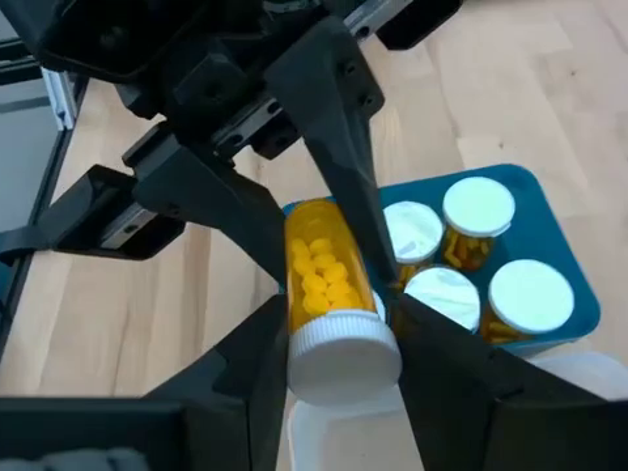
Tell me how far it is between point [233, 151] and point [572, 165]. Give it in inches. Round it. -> 13 in
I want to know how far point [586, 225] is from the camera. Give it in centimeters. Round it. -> 34 cm
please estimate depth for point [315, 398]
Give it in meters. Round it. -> 0.10 m
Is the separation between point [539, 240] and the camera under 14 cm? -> No
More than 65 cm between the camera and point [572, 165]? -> No
